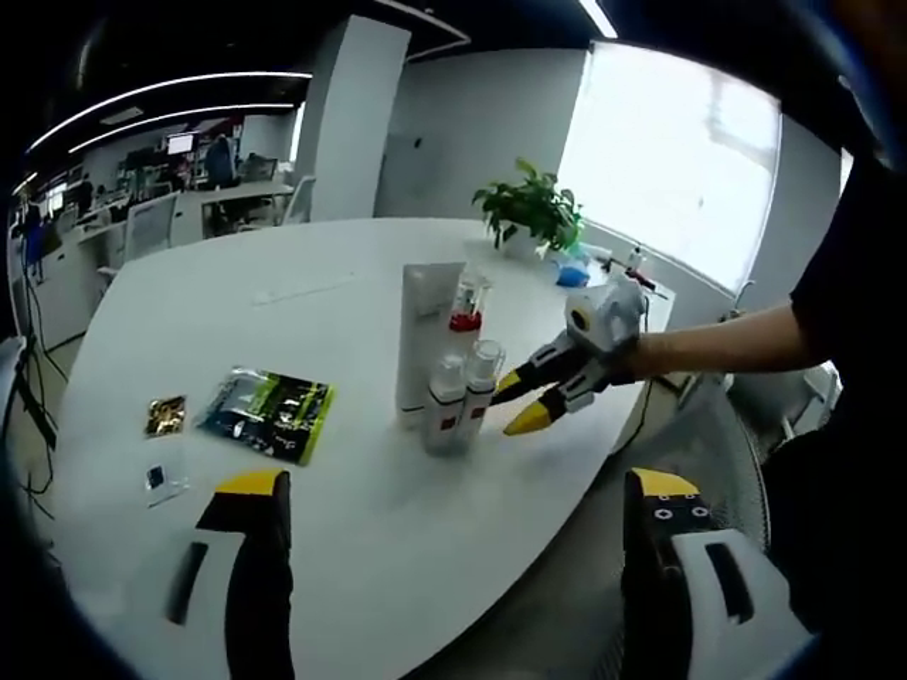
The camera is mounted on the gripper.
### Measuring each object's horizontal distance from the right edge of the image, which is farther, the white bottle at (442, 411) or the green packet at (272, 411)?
The green packet.

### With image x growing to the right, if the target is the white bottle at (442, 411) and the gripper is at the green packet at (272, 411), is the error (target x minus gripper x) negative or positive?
Positive.

